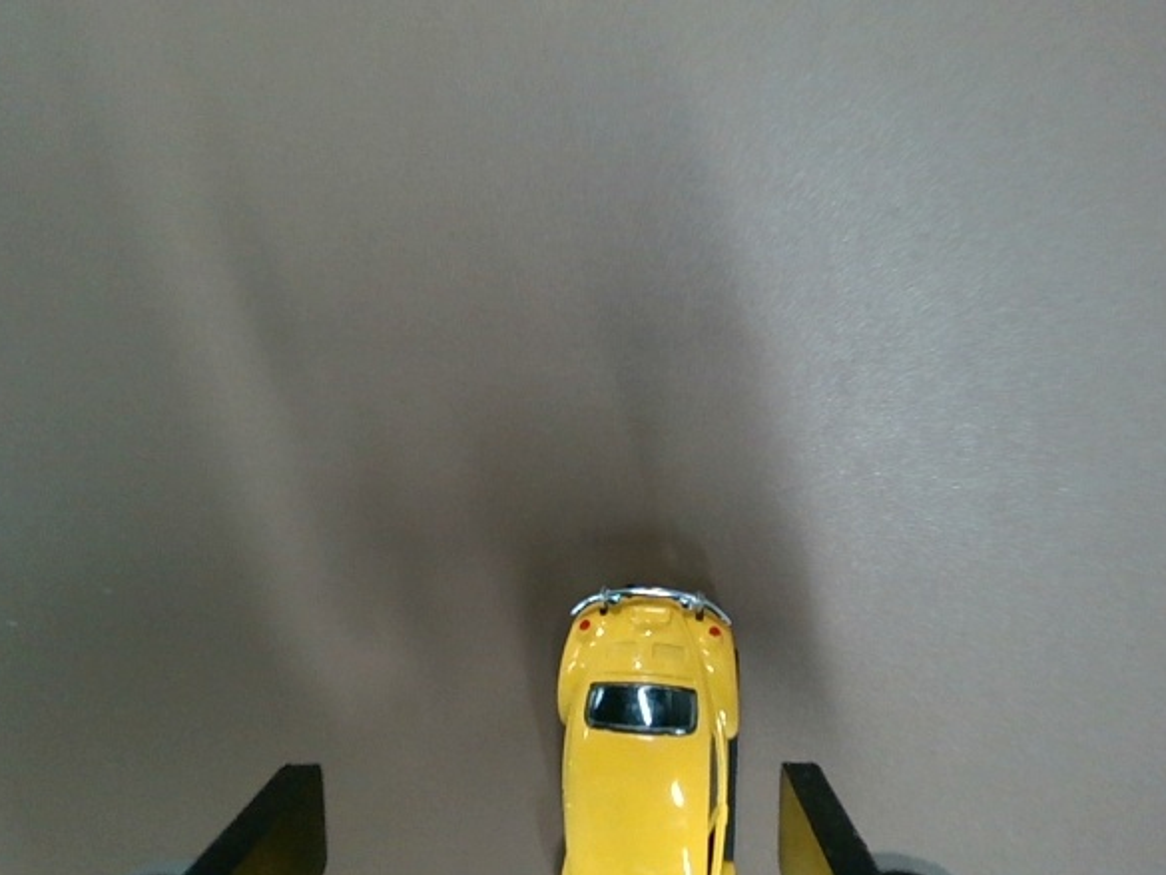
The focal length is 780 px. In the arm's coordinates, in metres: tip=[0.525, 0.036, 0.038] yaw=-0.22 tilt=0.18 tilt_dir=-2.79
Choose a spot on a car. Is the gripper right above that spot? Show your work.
Car: pixel (646, 798)
Going straight down, the gripper lands at: (570, 734)
Gap right in the image ≈ 0.018 m
Gap up in the image ≈ -0.012 m
Image right, in the arm's axes = (cos(yaw), sin(yaw)) = (cos(-0.22), sin(-0.22)) = (0.976, -0.218)
Image up, in the arm's axes = (-sin(yaw), cos(yaw)) = (0.218, 0.976)
Move = gap right * image right + gap up * image up = 0.018 * (0.976, -0.218) + (-0.012) * (0.218, 0.976) = (0.015, -0.016) m
Target = tip + move = (0.525, 0.036) + (0.015, -0.016) = (0.540, 0.020) m
Length of the move = sqrt(0.015^2 + (-0.016)^2) = 0.022 m
Lined up (within 0.02 m)? 0.022 >= 0.02, so no
